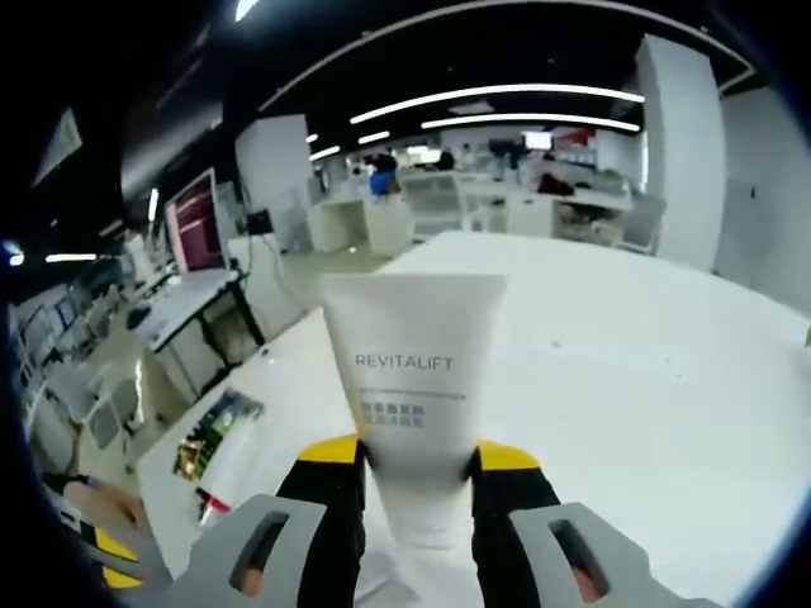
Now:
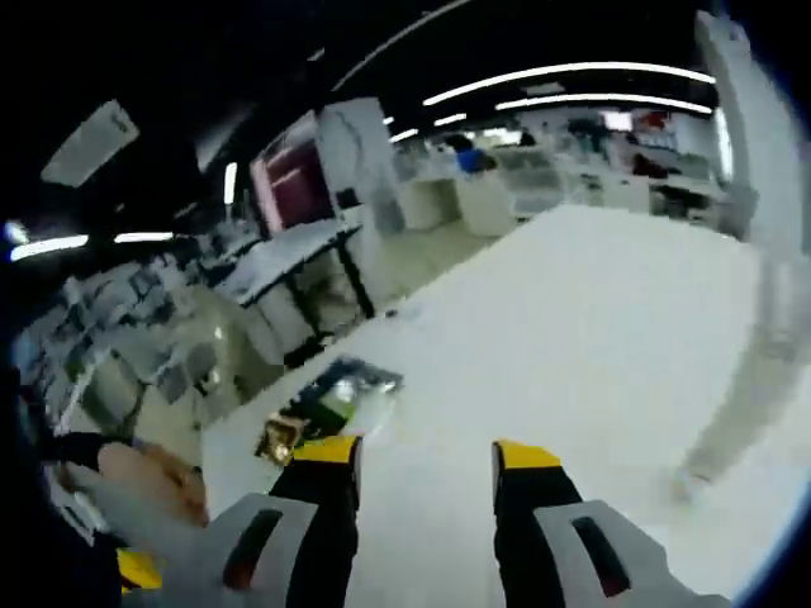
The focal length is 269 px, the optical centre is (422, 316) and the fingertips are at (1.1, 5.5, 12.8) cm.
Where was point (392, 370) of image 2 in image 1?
[257, 400]
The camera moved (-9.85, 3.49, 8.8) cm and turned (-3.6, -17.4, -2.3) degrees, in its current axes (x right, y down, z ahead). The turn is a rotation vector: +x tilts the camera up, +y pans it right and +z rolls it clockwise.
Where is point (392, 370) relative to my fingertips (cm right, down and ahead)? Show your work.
In image 1: (257, 400)
Lens distortion: too large to triangulate
Depth by eye ≈ 31.2 cm
Right of the camera = (x − centre x) × depth ÷ focal length = (392 − 422) × 31.2 ÷ 269 = -3.5 cm
Down from the camera = (y − centre y) × depth ÷ focal length = (370 − 316) × 31.2 ÷ 269 = 6.3 cm
Offset = (right, down, depth) − fingertips = (-3.5, 6.3, 31.2) − (1.1, 5.5, 12.8) = (-4.6, 0.8, 18.4) cm
Is that point where the fingertips would close? no
